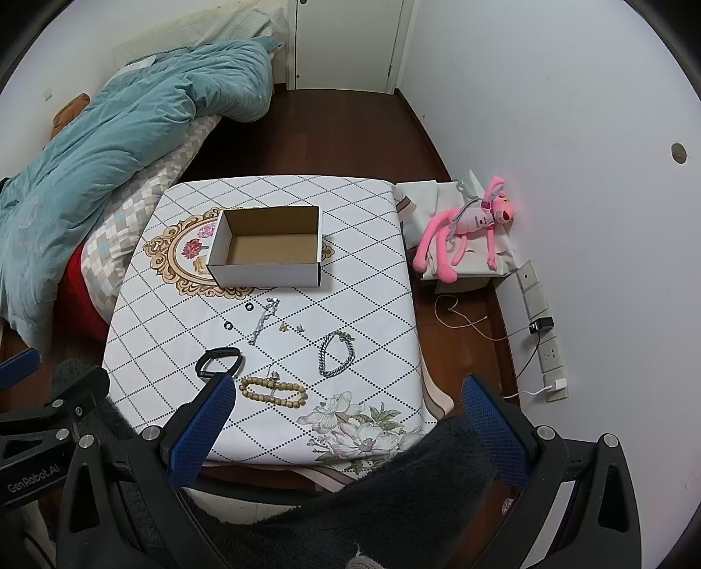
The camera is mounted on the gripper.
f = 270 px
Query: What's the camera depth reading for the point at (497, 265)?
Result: roughly 0.84 m
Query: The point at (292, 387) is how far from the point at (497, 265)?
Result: roughly 0.79 m
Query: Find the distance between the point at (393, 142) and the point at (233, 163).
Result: roughly 0.98 m
